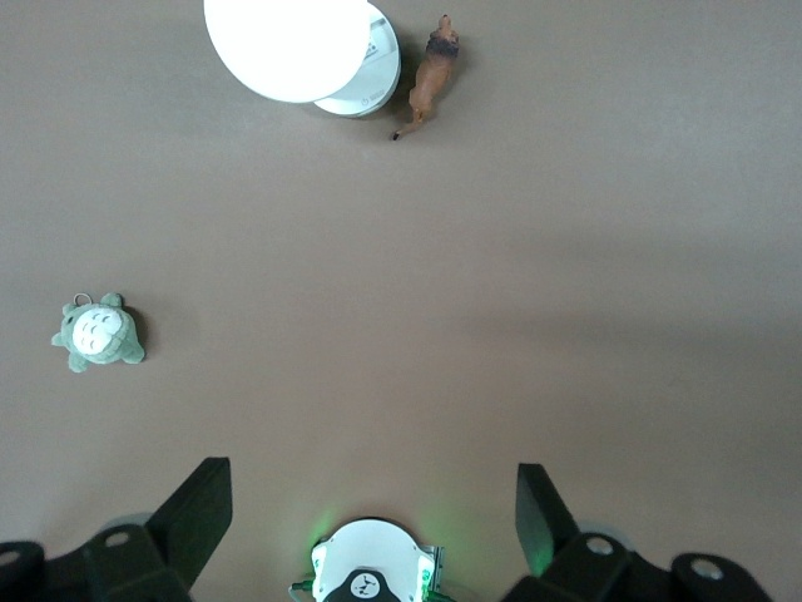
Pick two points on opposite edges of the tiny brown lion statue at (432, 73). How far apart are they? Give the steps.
Actual size ≈ 11.6 cm
Opposite edges: (412, 130), (450, 27)
Apparent size = √((450 − 412)² + (130 − 27)²) = 110 px
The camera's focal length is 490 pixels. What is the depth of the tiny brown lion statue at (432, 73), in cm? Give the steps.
Depth = focal length × actual size ÷ apparent size = 490 × 11.6 ÷ 110 = 51.7 cm
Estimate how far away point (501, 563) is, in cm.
75.2
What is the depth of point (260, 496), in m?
0.74
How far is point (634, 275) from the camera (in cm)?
61.1
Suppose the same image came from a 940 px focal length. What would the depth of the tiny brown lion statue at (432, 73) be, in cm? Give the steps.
Depth = focal length × actual size ÷ apparent size = 940 × 11.6 ÷ 110 = 99.1 cm
